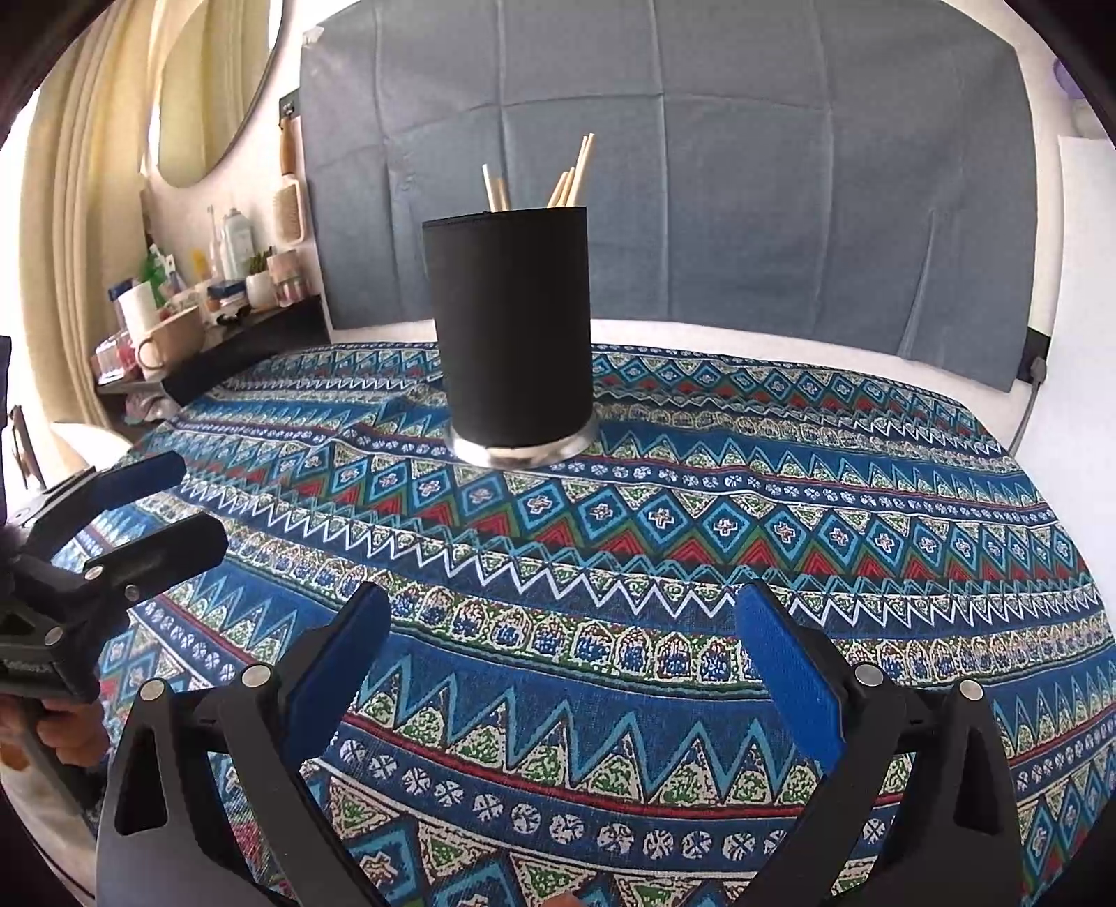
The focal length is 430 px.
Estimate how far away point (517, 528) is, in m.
0.240
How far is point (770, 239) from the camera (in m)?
0.427
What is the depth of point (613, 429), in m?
0.326
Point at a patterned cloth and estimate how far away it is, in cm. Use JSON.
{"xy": [563, 716], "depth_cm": 14.7}
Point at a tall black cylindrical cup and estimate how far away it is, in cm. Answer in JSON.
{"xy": [509, 275], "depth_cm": 22.6}
